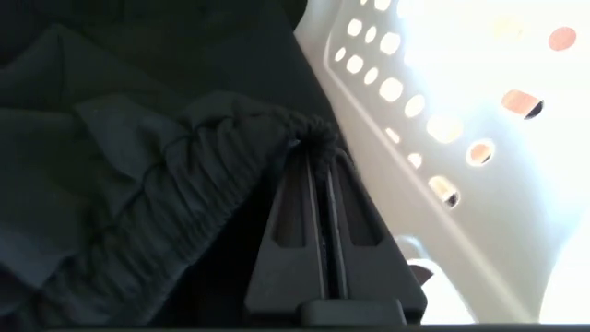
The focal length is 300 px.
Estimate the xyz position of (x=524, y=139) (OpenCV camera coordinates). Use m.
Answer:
(0.128, -0.015, 0.168)

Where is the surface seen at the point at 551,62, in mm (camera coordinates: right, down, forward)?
(138, -56, 162)

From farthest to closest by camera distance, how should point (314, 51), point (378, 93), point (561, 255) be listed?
point (314, 51) → point (378, 93) → point (561, 255)

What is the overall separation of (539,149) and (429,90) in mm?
86

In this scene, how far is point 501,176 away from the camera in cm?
17.2

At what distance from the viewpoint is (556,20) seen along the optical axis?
160mm

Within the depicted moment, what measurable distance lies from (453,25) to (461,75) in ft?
0.130

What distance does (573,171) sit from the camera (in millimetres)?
149

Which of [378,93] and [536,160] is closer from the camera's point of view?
[536,160]

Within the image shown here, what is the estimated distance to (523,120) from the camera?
17.1 centimetres

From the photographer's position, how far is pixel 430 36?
234mm

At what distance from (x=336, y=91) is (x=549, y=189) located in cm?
19.7

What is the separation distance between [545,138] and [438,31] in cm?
11.3

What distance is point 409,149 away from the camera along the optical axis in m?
0.220

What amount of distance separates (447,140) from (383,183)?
0.052m

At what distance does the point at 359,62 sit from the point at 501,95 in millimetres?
141

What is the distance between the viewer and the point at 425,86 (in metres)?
0.229

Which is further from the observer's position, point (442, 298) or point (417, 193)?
point (417, 193)

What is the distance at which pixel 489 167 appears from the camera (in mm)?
178

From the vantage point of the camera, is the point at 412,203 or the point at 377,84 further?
the point at 377,84

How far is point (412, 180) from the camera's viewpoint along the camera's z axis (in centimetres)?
20.8

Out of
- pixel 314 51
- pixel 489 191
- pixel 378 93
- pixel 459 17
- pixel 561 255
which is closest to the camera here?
pixel 561 255

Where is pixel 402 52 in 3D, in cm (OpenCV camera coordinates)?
(9.0, -9.7, 25.5)
